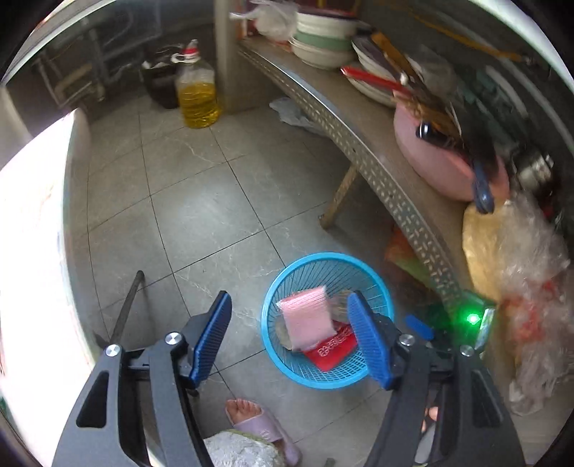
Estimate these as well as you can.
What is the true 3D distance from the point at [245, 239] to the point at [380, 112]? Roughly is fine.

about 49 cm

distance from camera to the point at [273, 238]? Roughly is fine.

about 64 cm

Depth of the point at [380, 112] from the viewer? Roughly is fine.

about 38 cm

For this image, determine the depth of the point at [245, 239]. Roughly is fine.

about 63 cm

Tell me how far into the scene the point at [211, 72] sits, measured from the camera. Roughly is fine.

about 62 cm

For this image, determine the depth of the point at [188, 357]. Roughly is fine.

about 7 cm

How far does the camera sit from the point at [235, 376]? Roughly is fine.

about 49 cm

